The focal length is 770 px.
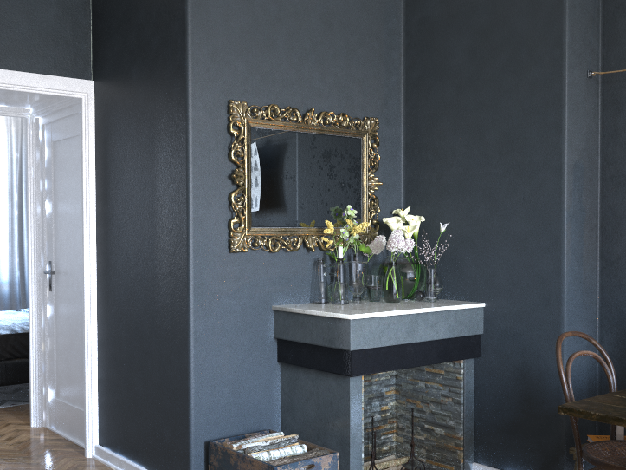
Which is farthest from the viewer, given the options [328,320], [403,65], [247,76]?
[403,65]

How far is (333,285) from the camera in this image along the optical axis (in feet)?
13.6

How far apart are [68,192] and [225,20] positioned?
1790 millimetres

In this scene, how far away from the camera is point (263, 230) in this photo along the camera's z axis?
400 centimetres

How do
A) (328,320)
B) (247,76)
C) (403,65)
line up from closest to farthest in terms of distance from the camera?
(328,320), (247,76), (403,65)

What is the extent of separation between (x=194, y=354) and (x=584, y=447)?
5.99 feet

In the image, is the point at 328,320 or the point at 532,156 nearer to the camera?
the point at 328,320

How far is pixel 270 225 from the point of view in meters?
4.04

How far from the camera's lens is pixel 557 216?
3.90 metres

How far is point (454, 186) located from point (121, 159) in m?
1.89

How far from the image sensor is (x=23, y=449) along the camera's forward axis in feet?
15.5

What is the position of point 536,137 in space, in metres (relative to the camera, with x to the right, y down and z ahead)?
(1.14, -0.50, 3.99)

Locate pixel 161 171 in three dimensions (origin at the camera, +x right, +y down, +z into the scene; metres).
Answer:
(-0.79, -0.33, 3.96)

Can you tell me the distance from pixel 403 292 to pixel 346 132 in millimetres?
958

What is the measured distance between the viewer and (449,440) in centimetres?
428

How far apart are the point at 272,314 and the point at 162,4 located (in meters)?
1.70

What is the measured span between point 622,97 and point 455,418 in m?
1.89

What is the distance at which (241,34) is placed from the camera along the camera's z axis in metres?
3.95

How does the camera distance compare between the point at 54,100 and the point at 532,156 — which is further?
the point at 54,100

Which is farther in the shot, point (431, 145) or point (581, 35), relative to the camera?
point (431, 145)

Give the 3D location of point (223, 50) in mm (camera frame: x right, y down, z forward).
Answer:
(-450, -926, 3882)

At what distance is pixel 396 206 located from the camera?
15.3 feet

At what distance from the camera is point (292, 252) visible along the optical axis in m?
4.16
